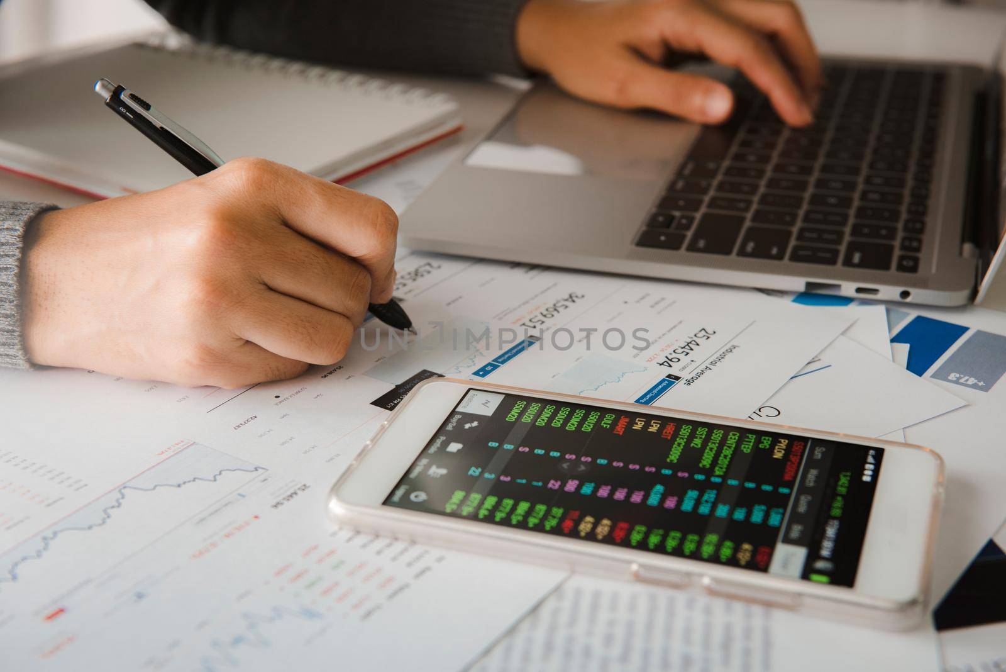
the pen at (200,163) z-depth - 40.9 centimeters
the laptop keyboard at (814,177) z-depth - 48.5 centimeters
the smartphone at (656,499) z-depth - 32.8 centimeters
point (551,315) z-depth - 42.0 centimeters
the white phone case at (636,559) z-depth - 31.3 centimeters
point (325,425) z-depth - 37.2 centimeters
